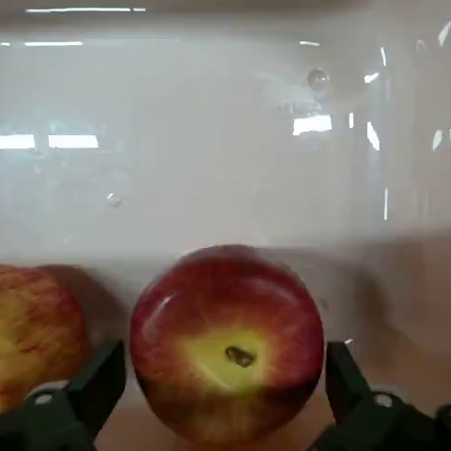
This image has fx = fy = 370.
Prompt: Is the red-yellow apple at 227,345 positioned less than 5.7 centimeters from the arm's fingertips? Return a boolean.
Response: True

